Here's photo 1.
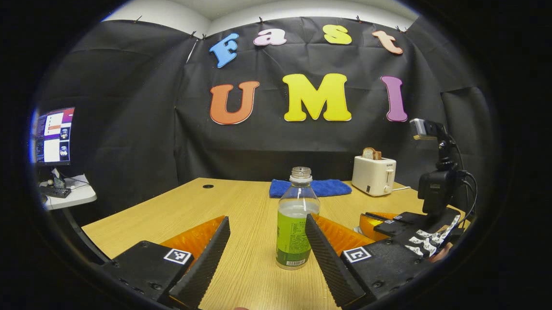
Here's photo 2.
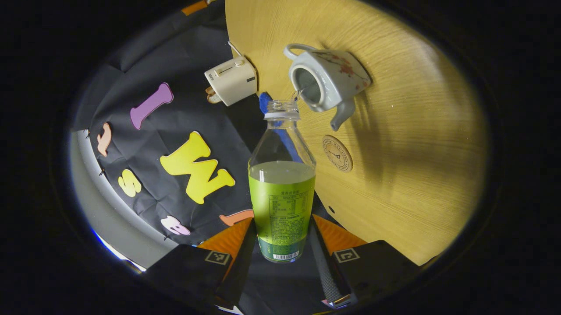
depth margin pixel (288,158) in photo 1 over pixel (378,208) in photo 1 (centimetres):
32.6
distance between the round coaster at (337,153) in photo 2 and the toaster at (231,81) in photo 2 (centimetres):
36.0
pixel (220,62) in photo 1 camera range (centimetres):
79.1
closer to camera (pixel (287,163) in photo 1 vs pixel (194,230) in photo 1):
pixel (194,230) in photo 1
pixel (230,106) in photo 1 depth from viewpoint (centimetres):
74.2
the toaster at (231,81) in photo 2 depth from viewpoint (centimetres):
32.6
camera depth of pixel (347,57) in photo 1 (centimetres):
63.0
